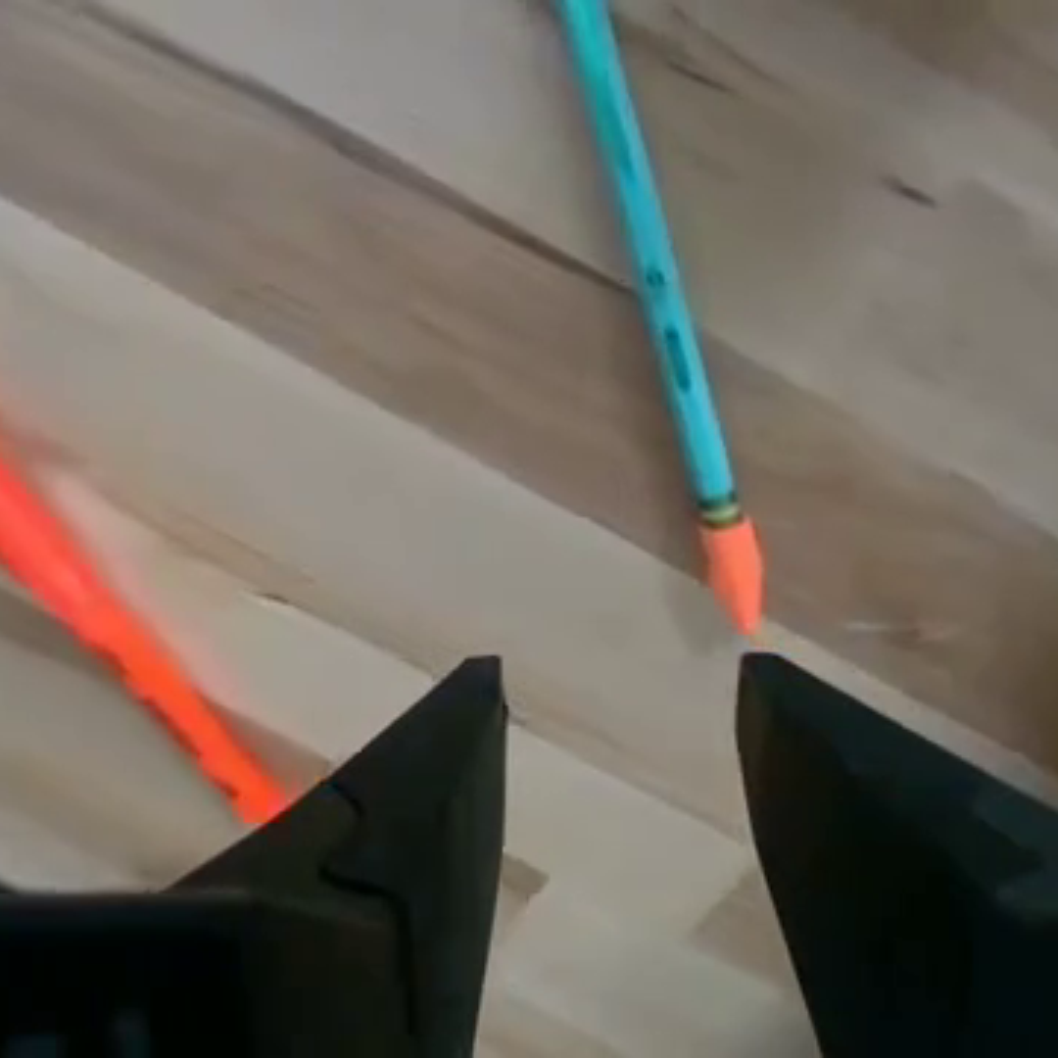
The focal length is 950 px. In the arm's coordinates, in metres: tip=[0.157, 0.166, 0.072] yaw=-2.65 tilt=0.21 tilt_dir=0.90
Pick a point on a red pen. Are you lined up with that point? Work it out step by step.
Red pen: at (69, 601)
Spot straight below the gripper: (680, 445)
Offset right in the image ≈ -0.135 m
Offset up in the image ≈ -0.043 m
Image right, in the arm's axes = (cos(yaw), sin(yaw)) = (cos(-2.65), sin(-2.65)) = (-0.882, -0.472)
Image up, in the arm's axes = (-sin(yaw), cos(yaw)) = (0.472, -0.882)
Move = offset right · image right + offset up · image up = -0.135 · (-0.882, -0.472) + (-0.043) · (0.472, -0.882) = (0.099, 0.102) m
Goal = tip + move = (0.157, 0.166) + (0.099, 0.102) = (0.256, 0.268) m
Distance to move = √(0.099² + 0.102²) = 0.142 m
Lined up (within 0.02 m)? 0.142 ≥ 0.02, so no
